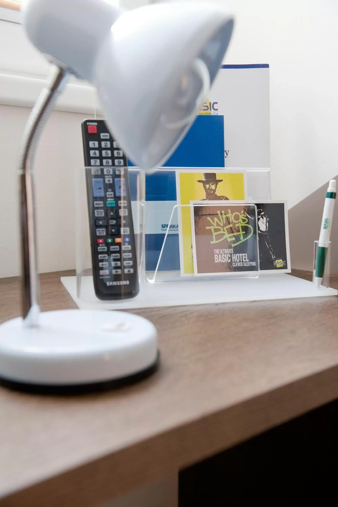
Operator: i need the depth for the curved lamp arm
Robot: 61.4 centimetres
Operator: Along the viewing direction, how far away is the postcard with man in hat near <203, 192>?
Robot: 91.4 centimetres
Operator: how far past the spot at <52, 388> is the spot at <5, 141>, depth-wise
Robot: 43.2 centimetres
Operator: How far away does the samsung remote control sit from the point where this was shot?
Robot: 80.5 centimetres
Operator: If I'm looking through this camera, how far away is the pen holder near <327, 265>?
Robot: 84.4 centimetres
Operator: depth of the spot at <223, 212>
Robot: 88.6 centimetres
